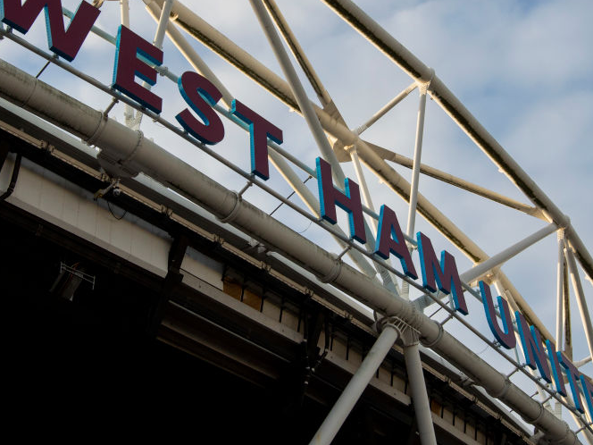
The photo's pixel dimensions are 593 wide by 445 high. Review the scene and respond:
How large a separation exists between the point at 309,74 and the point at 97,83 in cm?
1479

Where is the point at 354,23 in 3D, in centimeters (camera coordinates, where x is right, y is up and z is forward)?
(213, 723, 3232)

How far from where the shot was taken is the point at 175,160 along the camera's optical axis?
21.3 m

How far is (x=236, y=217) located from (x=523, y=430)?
57.0ft

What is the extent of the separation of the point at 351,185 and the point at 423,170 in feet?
42.2

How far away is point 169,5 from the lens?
2354 cm

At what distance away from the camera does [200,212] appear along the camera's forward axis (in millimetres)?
23585

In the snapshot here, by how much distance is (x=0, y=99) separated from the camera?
69.6 feet

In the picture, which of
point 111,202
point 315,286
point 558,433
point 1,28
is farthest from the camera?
point 558,433

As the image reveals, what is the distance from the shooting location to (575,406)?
35974 mm

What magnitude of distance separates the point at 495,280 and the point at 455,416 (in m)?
13.8

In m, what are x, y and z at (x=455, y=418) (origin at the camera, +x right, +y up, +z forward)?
(5.60, -6.89, 31.33)

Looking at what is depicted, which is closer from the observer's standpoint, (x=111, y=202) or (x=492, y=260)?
(x=111, y=202)

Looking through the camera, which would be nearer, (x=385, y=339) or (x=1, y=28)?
(x=1, y=28)

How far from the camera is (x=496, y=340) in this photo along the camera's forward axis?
30933 millimetres

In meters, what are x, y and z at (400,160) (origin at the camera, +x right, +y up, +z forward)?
(4.62, 2.76, 39.49)

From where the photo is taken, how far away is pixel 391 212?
90.2ft

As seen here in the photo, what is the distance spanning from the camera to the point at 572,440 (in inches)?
1323

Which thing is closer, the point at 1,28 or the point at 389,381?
the point at 1,28

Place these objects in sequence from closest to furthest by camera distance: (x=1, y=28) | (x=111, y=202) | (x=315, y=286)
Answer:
1. (x=1, y=28)
2. (x=111, y=202)
3. (x=315, y=286)

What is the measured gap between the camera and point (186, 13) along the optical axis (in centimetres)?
3364

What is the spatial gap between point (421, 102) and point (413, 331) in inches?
402

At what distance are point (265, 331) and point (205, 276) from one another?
8.17ft
